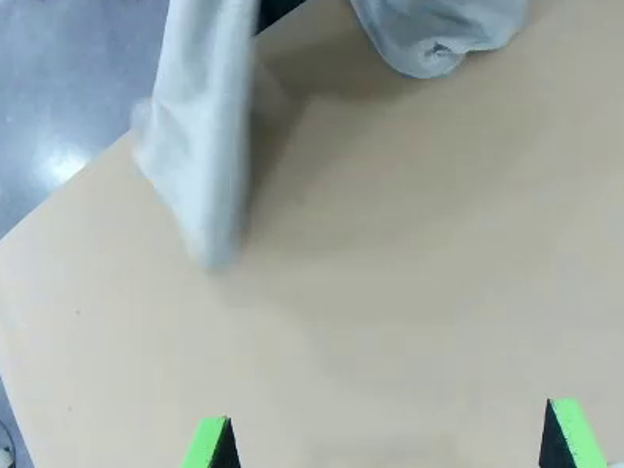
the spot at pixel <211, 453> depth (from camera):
11.2 cm.
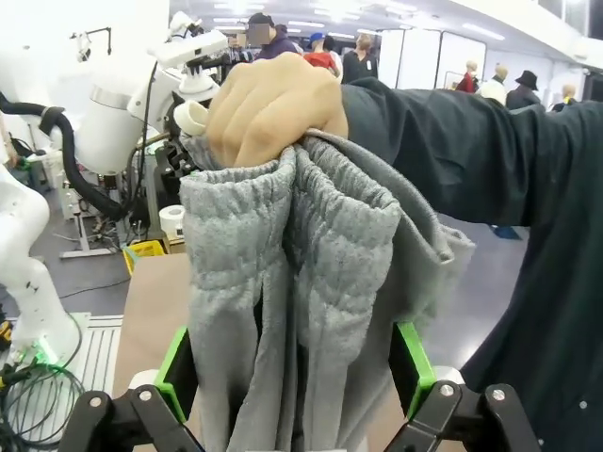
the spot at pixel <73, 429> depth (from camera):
6.7 cm.
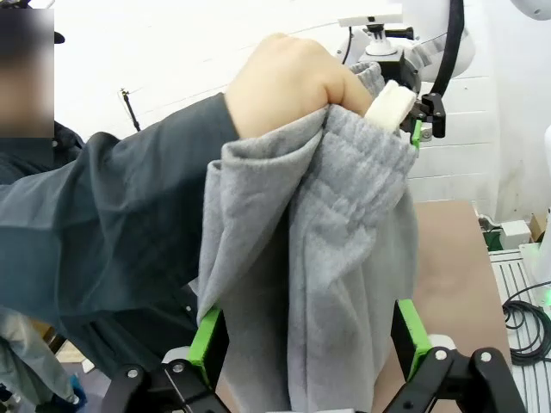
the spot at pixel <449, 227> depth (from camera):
69.0 cm.
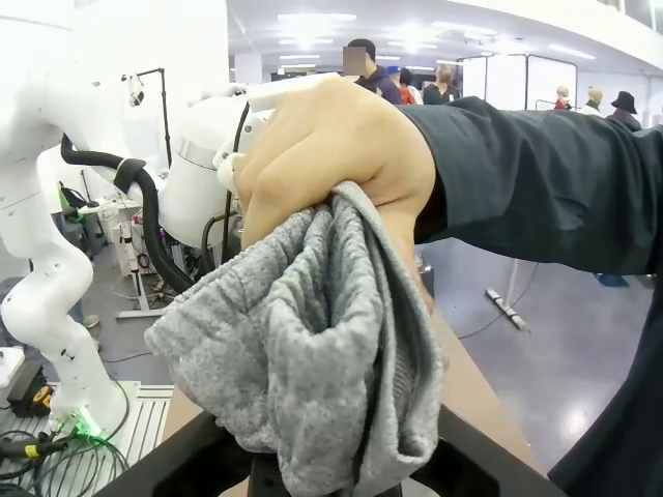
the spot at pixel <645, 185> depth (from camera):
22.1 cm.
